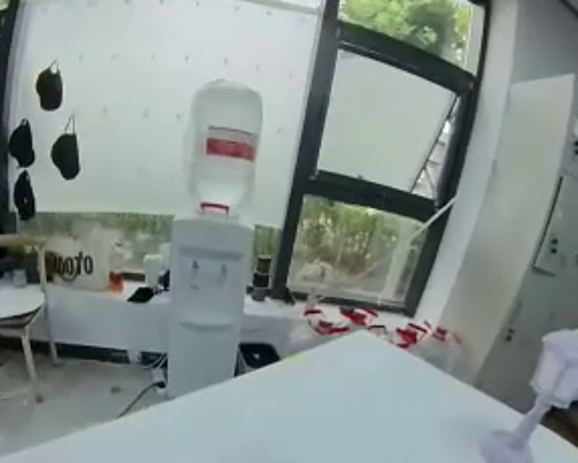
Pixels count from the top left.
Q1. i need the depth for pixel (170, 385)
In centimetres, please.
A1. approx. 119 centimetres

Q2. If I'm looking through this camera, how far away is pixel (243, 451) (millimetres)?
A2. approx. 234 millimetres

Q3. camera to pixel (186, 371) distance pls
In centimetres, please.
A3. approx. 117 centimetres

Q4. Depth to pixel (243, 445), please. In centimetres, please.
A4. approx. 24 centimetres

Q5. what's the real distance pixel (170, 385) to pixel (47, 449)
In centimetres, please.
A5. approx. 117 centimetres

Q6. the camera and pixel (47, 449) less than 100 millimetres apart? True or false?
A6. false

